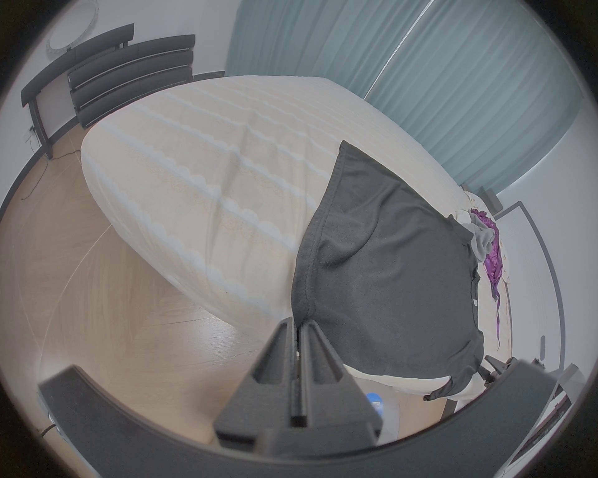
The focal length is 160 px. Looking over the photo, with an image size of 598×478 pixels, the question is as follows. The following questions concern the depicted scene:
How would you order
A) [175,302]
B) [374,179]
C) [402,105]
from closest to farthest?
[374,179] < [175,302] < [402,105]

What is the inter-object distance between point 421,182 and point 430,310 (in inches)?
18.12

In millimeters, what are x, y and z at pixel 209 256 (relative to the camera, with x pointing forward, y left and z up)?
(153, 91, -18)

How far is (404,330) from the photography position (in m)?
0.193

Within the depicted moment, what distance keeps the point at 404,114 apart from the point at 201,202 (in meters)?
1.736

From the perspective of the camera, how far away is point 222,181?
0.187 meters

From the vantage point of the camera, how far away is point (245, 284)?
15.6 cm

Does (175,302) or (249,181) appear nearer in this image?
(249,181)

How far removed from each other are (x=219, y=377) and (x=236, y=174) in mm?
582

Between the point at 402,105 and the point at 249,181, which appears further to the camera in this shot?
the point at 402,105

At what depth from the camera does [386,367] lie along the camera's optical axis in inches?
6.30

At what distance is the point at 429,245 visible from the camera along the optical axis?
0.991ft

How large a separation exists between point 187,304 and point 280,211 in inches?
19.18

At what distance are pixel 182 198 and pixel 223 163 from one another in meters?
0.075

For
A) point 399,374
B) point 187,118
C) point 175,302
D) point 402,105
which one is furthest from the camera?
point 402,105

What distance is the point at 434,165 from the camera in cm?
81.1

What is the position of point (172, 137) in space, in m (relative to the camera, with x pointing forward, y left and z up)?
(0.188, 0.199, 0.161)

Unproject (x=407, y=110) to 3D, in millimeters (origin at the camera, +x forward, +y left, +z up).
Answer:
(1007, -953, 1133)

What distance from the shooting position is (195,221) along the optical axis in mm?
158

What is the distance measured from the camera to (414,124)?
1070mm

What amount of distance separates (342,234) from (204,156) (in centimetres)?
22.1

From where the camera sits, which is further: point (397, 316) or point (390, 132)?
point (390, 132)

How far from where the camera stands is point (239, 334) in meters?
0.471
